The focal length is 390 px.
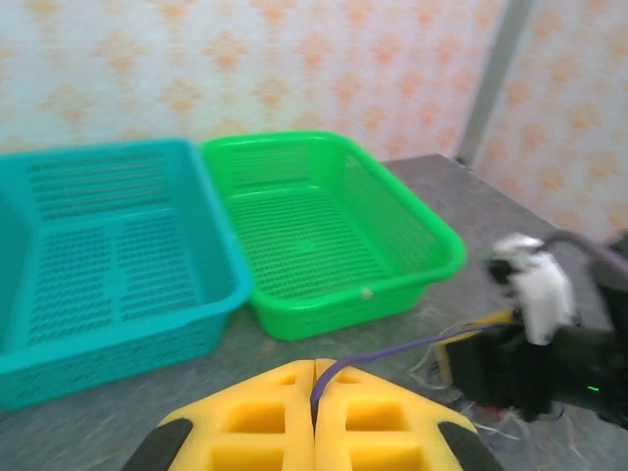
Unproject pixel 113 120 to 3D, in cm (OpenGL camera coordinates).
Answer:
(-27.4, 16.3, -53.7)

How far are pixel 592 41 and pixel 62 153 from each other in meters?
0.85

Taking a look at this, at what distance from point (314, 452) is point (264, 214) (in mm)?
557

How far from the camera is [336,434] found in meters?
0.06

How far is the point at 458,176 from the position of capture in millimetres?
795

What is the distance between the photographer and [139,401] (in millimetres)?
356

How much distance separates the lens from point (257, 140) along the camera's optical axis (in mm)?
620

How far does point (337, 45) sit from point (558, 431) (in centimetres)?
59.5

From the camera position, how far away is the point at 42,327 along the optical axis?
40.7 centimetres

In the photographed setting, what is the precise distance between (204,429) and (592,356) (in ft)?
0.91

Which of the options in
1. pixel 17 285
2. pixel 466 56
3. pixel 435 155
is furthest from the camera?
pixel 435 155

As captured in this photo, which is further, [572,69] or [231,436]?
[572,69]

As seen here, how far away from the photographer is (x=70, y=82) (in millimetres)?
489

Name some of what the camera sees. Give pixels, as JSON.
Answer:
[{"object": "thin purple cable", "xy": [412, 345]}]

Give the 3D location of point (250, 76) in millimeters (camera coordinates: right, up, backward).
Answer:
(-90, 246, -589)

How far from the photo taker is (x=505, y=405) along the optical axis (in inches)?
11.53

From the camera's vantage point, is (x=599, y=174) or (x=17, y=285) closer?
(x=17, y=285)

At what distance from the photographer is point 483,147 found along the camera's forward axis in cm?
87.9
